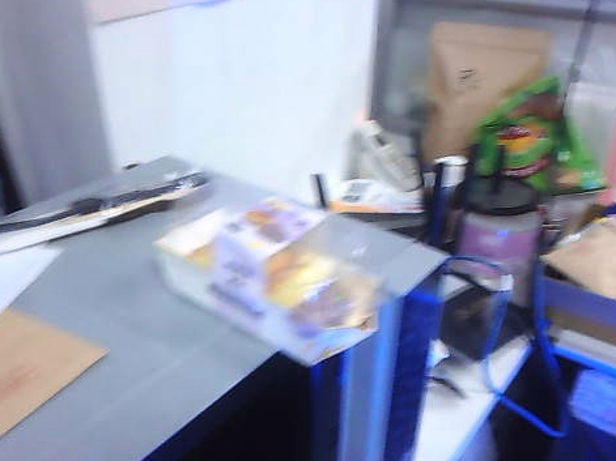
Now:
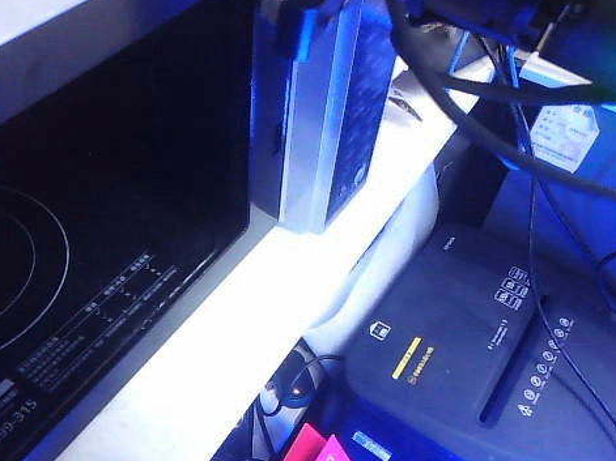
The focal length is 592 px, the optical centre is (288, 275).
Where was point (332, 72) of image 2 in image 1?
[376, 396]
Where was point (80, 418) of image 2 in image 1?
out of view
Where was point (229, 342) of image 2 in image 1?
out of view
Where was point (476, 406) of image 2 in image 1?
out of view
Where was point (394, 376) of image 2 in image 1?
out of view
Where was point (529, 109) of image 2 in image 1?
[568, 377]
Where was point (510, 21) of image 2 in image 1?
moved
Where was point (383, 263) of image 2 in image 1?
out of view
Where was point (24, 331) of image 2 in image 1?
out of view
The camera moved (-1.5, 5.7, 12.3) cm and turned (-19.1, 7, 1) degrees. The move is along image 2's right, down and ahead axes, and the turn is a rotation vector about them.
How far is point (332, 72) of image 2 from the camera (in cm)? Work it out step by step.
Match in image 1: (376, 396)
Lens distortion: small
Without the rotation = (376, 396) rotated by (19.1, -7, -1) degrees = (302, 195)
Shift in y = 195 - 72 = 123 px
Pixels from centre = 195 - 275 = -80 px
Depth = (focal length × move down - pixels from centre × move ahead) / shift = (592 × 5.7 - (-80) × 12.3) / 123 = (3374.4 - (-984)) / 123 = 4358.4 / 123 = 35.4 cm
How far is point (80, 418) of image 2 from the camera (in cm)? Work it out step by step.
Match in image 1: out of view, so can't triangulate
Estimated depth ≈ 35.3 cm
